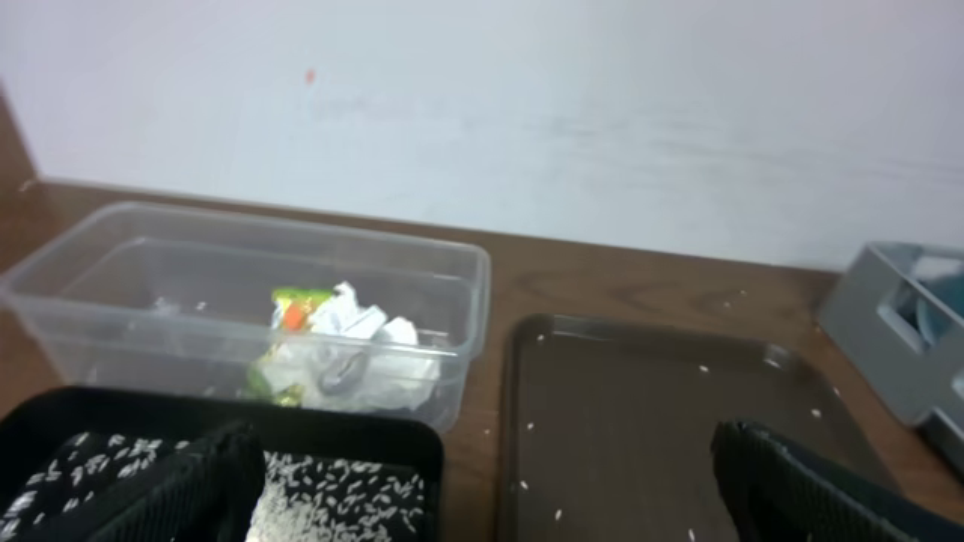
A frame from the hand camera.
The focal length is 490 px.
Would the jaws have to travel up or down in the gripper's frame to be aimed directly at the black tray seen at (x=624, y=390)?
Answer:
down
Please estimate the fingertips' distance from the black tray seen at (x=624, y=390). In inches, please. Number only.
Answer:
14.3
